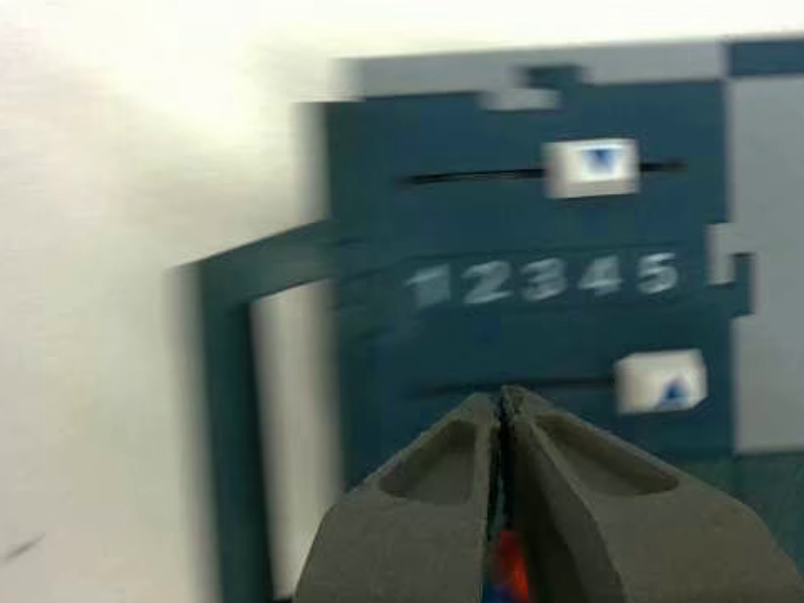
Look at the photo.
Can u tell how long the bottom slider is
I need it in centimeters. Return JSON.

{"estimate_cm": 2.6}

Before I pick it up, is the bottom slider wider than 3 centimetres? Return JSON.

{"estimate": false}

